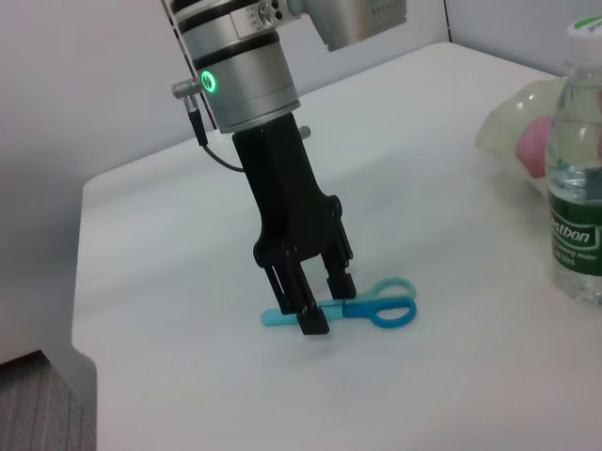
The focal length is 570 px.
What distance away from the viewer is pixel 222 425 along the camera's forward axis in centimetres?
37.9

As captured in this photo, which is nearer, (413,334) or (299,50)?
(413,334)

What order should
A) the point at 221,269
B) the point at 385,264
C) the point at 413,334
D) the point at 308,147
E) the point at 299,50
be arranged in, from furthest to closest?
the point at 299,50
the point at 308,147
the point at 221,269
the point at 385,264
the point at 413,334

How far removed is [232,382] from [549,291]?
231 millimetres

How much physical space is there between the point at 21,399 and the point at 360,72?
1428 mm

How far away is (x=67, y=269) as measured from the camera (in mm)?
875

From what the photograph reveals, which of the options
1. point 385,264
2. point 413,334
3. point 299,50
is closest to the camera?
point 413,334

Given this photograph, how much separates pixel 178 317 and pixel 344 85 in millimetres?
496

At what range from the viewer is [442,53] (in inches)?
33.87

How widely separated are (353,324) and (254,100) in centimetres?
18.2

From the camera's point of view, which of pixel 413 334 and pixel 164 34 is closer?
pixel 413 334

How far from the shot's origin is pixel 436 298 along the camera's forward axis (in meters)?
0.42

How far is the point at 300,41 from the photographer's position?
834 millimetres

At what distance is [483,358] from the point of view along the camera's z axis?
366 mm

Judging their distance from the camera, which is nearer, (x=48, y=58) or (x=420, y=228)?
(x=420, y=228)

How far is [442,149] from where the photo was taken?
1.995ft

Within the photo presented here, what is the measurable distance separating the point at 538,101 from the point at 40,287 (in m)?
0.74

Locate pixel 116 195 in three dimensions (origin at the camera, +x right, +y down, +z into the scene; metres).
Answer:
(-0.249, -0.040, 0.748)

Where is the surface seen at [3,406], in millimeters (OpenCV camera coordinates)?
(-890, 527, 1682)

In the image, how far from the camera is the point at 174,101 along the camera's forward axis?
2.657 feet

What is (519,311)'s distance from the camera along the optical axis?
1.280 feet

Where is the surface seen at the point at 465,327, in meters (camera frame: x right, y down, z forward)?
(0.108, 0.069, 0.391)

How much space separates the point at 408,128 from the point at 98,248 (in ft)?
1.25
